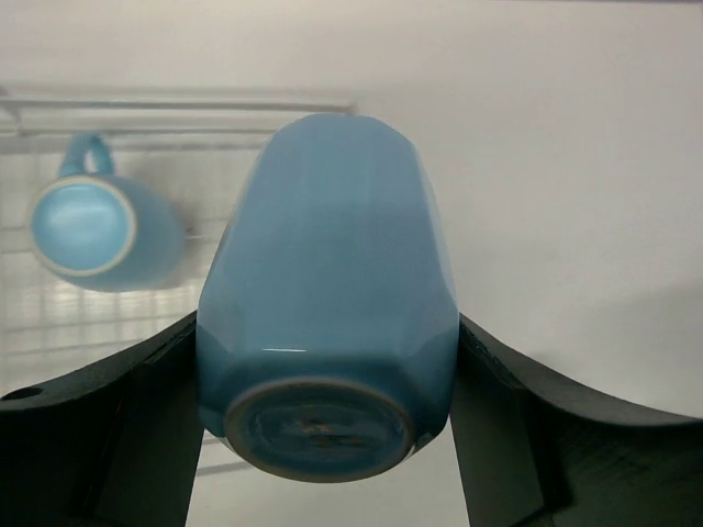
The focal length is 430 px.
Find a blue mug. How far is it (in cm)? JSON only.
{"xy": [105, 233], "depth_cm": 24.3}
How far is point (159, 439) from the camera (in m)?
0.10
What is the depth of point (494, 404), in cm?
9.3
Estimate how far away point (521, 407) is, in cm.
7.8
